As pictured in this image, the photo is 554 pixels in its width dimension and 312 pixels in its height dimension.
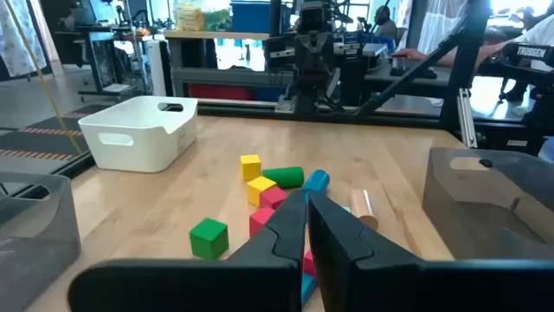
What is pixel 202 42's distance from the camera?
2.63 meters

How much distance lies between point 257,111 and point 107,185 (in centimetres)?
41.4

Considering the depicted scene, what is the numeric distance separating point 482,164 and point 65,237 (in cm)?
50.6

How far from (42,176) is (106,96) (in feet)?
15.05

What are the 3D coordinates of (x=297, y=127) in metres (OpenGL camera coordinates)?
(0.044, 0.075, -0.685)

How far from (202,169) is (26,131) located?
363.6cm

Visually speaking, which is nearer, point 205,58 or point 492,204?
point 492,204

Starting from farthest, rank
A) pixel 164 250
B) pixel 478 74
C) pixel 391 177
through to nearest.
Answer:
pixel 478 74 > pixel 391 177 > pixel 164 250

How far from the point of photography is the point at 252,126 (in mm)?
683

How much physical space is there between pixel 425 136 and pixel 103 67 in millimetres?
4731

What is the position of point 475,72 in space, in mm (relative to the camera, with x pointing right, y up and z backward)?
(507, 223, -717)

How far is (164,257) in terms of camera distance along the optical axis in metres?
0.30

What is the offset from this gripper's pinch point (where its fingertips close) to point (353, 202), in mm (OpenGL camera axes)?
(86, -37, -255)

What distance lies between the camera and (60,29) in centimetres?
386.7

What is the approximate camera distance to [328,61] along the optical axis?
0.52 metres

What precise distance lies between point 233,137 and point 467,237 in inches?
18.28

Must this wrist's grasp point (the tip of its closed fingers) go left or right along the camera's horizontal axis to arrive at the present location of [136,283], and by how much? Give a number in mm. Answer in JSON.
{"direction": "left", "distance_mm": 28}

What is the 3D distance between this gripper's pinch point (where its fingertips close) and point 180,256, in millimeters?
242

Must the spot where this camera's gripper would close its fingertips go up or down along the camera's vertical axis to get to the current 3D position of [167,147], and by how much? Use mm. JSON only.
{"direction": "up", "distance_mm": 38}

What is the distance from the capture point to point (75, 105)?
3.81 m

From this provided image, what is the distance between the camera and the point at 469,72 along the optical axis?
65.1 cm

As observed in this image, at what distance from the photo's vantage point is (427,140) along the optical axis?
629mm

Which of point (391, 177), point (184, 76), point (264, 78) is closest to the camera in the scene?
point (391, 177)

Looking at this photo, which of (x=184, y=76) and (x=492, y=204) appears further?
(x=184, y=76)

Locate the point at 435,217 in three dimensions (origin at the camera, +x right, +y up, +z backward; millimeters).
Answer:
(199, -75, -355)

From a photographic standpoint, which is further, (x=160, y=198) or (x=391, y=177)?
(x=391, y=177)

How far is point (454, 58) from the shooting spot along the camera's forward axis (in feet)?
2.26
